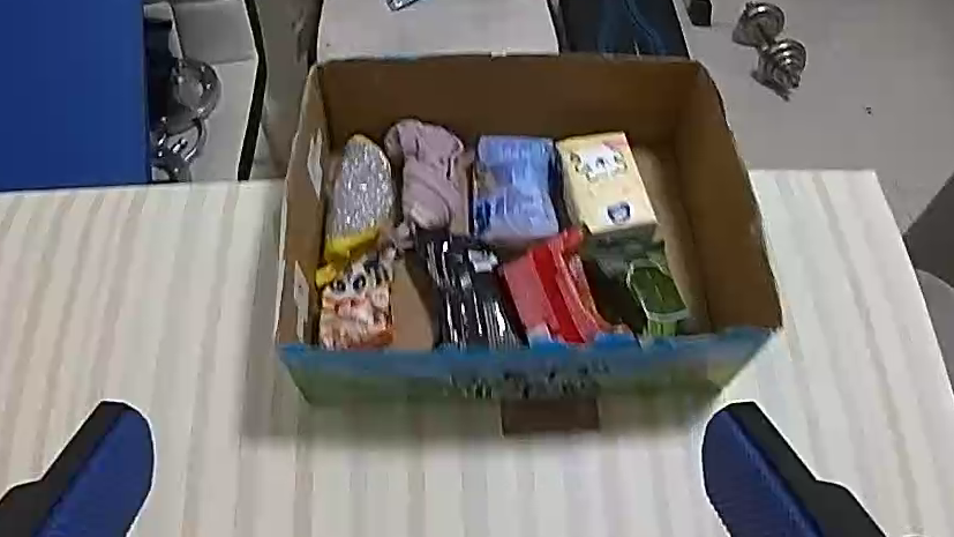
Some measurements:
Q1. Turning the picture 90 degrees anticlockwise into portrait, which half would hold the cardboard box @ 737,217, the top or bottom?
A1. top

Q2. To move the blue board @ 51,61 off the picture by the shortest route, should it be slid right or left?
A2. left

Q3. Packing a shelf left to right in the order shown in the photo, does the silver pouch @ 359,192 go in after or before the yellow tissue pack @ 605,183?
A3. before

